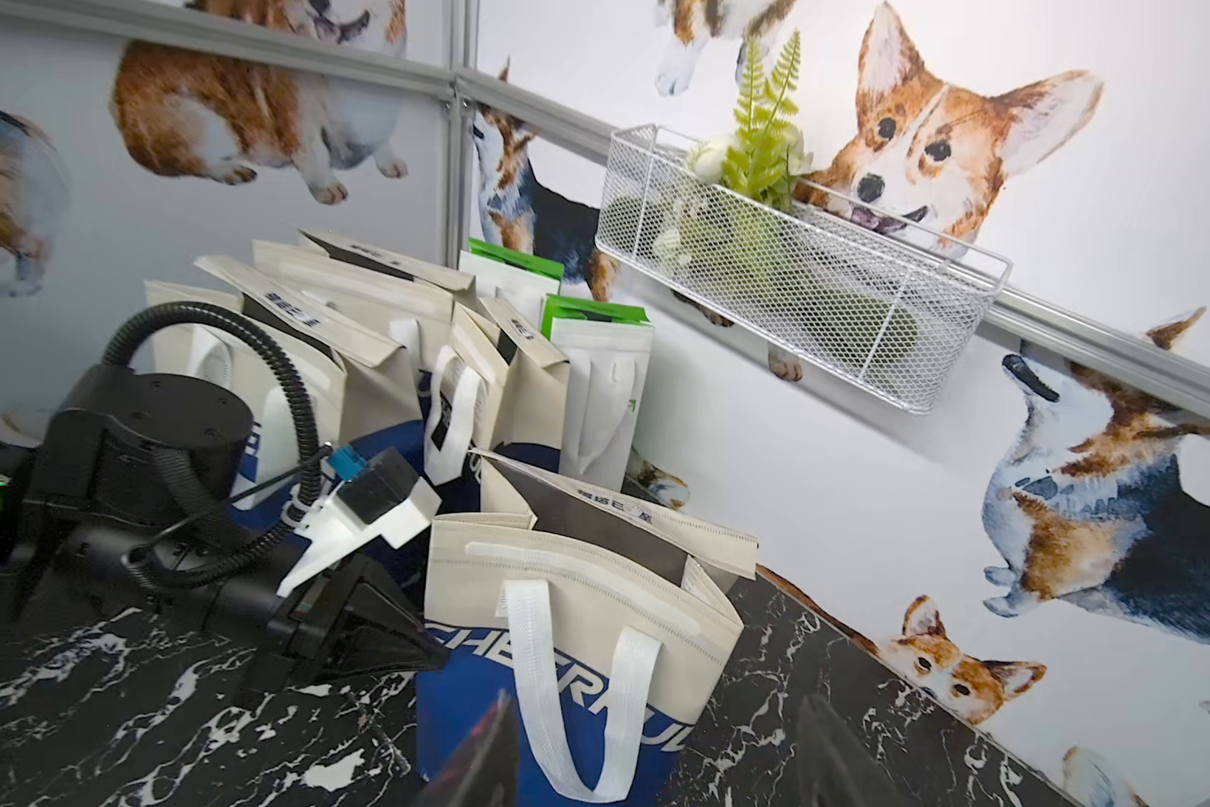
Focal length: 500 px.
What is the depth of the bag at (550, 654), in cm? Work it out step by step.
True size ~ 18.0 cm
Edge pixels: (426, 595), (694, 722)
Size in the image = sqrt((694 - 426)**2 + (722 - 595)**2) = 297 px
Distance = focal length * true size / size in the image = 500 * 18.0 / 297 = 30.3 cm
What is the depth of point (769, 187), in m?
0.470
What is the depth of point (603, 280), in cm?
72.8
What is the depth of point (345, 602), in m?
0.299
